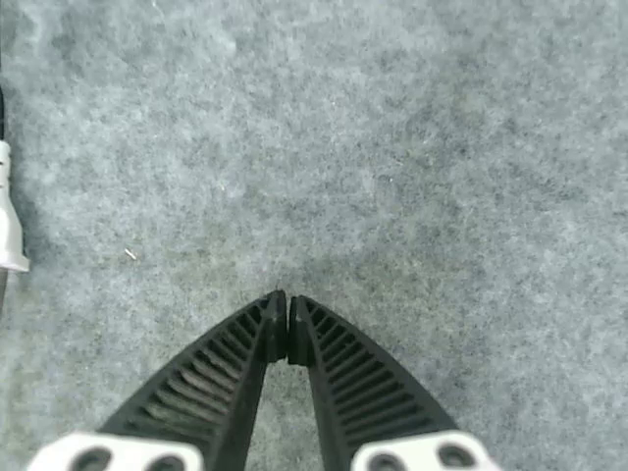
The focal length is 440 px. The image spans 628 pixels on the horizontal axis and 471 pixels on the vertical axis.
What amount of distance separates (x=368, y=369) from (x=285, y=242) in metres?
0.06

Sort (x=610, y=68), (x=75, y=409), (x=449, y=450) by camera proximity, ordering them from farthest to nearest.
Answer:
(x=610, y=68) > (x=75, y=409) > (x=449, y=450)

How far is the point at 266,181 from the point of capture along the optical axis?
14.2 cm

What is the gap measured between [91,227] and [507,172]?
136 mm

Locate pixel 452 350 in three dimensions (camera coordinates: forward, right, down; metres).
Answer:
(0.143, 0.042, 0.037)

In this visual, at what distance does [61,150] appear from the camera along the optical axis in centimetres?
13.7

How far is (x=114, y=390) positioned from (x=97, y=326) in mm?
20

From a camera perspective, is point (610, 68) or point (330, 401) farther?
point (610, 68)

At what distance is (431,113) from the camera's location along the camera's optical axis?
15.0cm

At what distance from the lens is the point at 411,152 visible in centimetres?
14.8

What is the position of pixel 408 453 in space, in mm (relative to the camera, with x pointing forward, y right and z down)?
(72, 14, 35)

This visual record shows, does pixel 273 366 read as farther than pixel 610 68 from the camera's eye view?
No

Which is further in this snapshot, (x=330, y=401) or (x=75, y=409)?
(x=75, y=409)

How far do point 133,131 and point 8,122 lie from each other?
38mm

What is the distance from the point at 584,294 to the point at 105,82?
17.1cm

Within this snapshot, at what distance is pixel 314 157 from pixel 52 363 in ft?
0.33

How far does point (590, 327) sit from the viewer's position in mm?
148

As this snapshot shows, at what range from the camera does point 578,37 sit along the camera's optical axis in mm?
158

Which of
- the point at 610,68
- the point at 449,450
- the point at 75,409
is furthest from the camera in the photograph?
the point at 610,68

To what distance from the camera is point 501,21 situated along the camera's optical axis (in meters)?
0.16

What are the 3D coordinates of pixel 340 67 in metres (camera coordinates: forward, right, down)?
(0.148, 0.006, -0.057)

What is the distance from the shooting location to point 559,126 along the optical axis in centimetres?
15.4

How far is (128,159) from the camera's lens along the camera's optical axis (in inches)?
5.47
